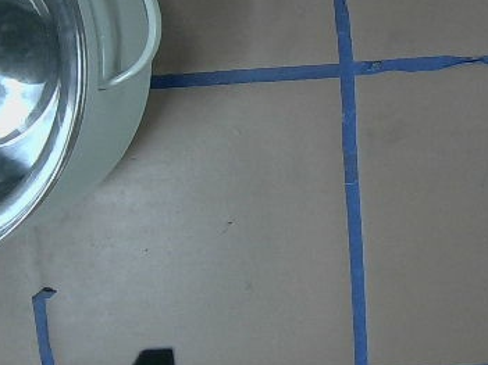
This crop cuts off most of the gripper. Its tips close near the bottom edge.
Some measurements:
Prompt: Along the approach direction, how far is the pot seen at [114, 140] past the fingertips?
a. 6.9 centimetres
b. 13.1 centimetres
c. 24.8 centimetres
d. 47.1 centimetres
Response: c.

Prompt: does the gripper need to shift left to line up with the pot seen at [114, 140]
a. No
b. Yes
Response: b.

